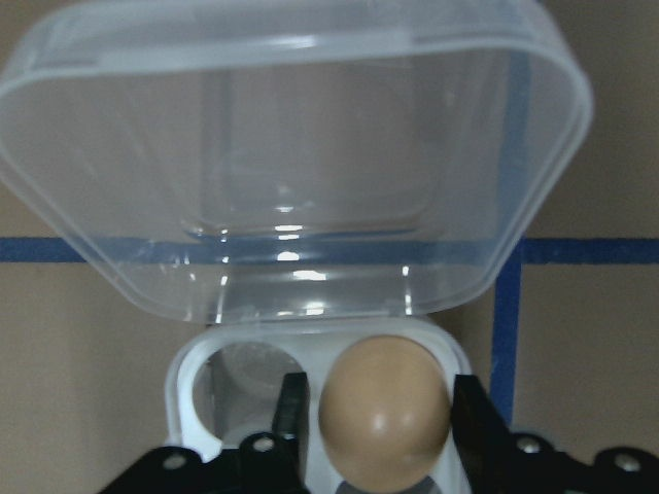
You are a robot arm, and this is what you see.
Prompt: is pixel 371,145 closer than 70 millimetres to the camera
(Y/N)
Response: N.

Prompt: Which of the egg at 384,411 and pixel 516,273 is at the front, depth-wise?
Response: The egg at 384,411 is the nearer one.

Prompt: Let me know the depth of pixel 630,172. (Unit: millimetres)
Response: Close to 178 millimetres.

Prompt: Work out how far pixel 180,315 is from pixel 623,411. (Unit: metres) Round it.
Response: Somewhere around 0.18 metres.

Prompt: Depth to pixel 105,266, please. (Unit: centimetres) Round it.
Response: Close to 19 centimetres.

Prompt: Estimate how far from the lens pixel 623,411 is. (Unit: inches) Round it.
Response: 8 inches.

